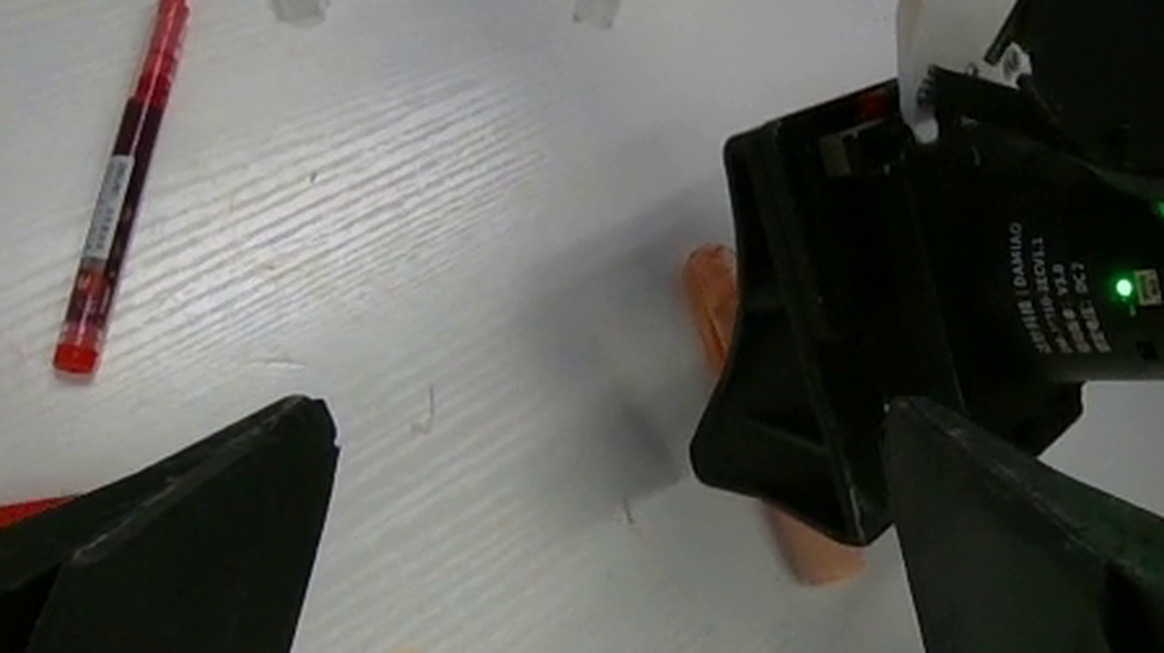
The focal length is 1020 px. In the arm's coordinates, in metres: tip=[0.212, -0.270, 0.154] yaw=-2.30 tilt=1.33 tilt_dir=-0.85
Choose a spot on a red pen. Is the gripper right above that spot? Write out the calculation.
Red pen: pixel (81, 340)
Going straight down, the gripper lands at: (403, 566)
Gap right in the image ≈ -0.086 m
Gap up in the image ≈ 0.048 m
Image right, in the arm's axes = (cos(yaw), sin(yaw)) = (cos(-2.30), sin(-2.30)) = (-0.666, -0.746)
Image up, in the arm's axes = (-sin(yaw), cos(yaw)) = (0.746, -0.666)
Move = gap right · image right + gap up · image up = -0.086 · (-0.666, -0.746) + 0.048 · (0.746, -0.666) = (0.093, 0.032) m
Goal = tip + move = (0.212, -0.270) + (0.093, 0.032) = (0.305, -0.238) m
Length of the move = √(0.093² + 0.032²) = 0.098 m
Lined up (within 0.02 m)? 0.098 ≥ 0.02, so no
